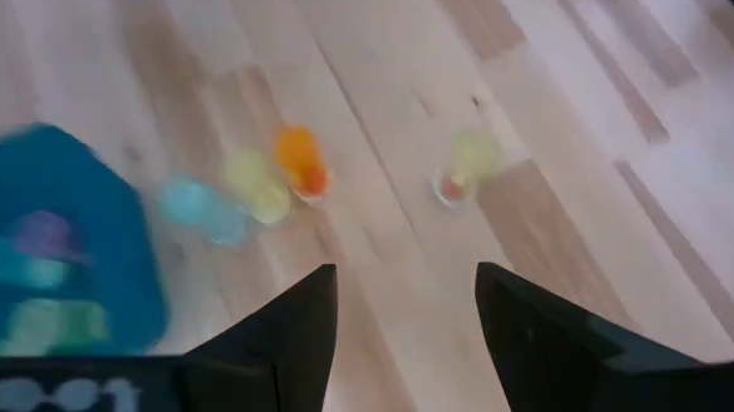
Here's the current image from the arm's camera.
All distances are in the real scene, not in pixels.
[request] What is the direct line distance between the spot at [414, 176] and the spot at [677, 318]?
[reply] 17.3 cm
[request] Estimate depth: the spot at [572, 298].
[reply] 23.2 cm
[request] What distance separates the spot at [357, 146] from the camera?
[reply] 26.4 cm
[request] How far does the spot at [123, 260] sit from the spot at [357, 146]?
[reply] 14.9 cm
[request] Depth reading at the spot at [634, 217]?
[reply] 24.2 cm
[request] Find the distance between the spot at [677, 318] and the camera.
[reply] 22.5 cm
